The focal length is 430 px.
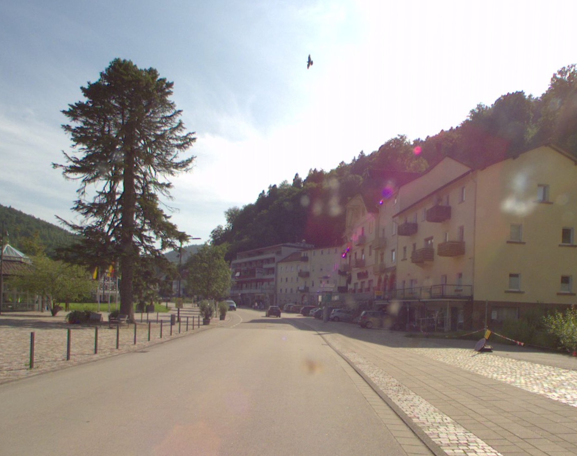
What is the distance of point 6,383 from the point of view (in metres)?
4.08

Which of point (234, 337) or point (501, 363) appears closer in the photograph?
point (501, 363)

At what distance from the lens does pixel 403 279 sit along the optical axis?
46.7 m

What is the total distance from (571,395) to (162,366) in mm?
9563

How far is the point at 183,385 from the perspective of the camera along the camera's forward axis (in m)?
8.54

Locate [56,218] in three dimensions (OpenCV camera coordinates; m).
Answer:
(-13.75, -0.38, 26.88)

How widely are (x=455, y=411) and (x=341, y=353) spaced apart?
1017 centimetres

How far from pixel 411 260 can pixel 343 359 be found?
33.2 metres

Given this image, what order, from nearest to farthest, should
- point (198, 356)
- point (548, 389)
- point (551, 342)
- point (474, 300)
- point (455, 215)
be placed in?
point (548, 389) < point (198, 356) < point (551, 342) < point (474, 300) < point (455, 215)

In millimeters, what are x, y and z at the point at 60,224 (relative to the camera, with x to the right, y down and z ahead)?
(-13585, -87, 26981)

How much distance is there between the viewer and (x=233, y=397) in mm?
7481

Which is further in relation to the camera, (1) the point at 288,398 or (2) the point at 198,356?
(2) the point at 198,356

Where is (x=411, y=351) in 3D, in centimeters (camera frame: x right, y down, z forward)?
(484, 476, 1632)

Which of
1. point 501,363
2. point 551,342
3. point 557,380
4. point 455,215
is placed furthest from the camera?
point 455,215

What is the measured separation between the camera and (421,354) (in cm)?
1488

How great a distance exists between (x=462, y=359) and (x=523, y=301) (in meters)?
22.6

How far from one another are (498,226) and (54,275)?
33.9m

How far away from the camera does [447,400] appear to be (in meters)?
6.96

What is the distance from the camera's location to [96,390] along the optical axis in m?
8.03

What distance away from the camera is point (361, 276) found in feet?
209

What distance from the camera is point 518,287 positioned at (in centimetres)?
3242

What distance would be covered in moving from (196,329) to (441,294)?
70.8ft

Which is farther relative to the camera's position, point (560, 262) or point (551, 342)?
point (560, 262)
